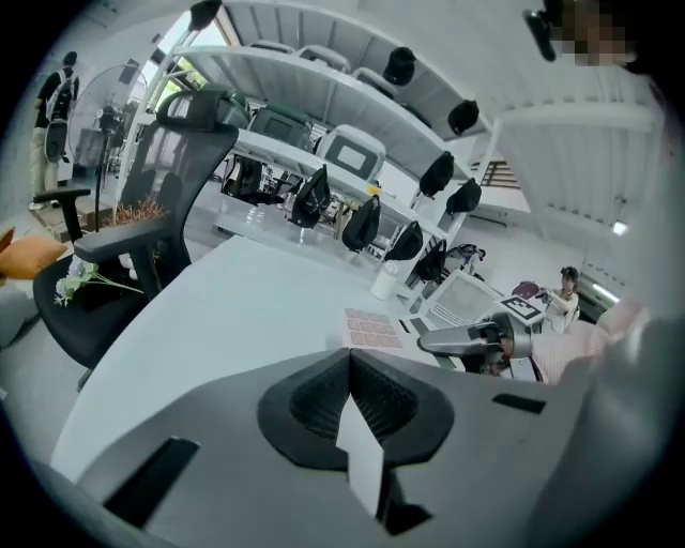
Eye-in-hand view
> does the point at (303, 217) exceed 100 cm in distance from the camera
no
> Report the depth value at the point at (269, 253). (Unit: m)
around 0.489 m
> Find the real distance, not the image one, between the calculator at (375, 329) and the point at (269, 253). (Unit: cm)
around 42.9 cm
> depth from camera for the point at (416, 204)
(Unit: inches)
around 52.2 in
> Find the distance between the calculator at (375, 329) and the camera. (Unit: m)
around 0.196 m
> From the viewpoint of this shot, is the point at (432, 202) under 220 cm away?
yes
